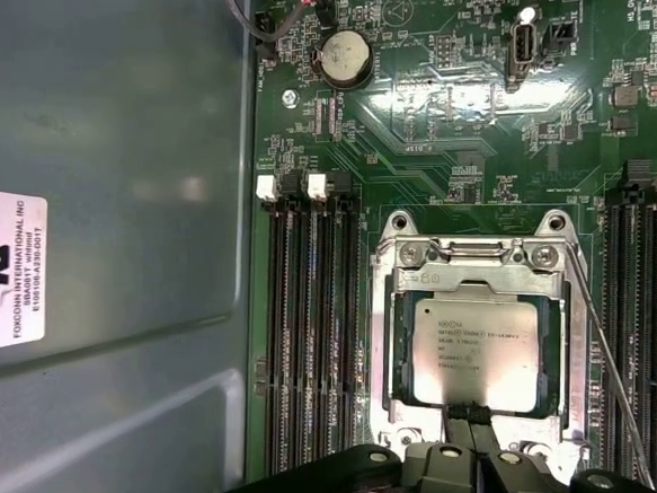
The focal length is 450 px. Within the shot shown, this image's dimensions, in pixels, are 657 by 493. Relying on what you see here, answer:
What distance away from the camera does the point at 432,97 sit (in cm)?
17.4

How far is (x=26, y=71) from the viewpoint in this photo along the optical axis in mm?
89

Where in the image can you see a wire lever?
[607,353]

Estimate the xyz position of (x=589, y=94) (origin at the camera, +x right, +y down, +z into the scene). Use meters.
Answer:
(0.093, -0.054, 0.161)

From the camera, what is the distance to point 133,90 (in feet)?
0.399

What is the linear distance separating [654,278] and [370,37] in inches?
5.35

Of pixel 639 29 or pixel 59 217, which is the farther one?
pixel 639 29

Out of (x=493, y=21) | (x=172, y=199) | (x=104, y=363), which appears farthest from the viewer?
(x=493, y=21)

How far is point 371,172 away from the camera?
0.179 meters

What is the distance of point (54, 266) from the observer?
9.6cm

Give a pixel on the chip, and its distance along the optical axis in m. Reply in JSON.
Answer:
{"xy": [480, 349], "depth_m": 0.159}

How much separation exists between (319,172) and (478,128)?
2.48 inches

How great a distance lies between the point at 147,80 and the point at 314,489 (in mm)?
117

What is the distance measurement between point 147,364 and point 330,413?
0.264 ft

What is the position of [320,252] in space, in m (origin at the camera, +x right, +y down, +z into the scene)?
(-0.003, 0.002, 0.180)

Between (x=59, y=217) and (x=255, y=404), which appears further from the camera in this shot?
(x=255, y=404)

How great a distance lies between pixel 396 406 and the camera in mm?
167

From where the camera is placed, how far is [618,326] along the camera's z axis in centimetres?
15.5

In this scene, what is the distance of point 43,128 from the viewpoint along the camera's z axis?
0.093m

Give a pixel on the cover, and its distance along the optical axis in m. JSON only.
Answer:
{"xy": [475, 278], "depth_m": 0.161}
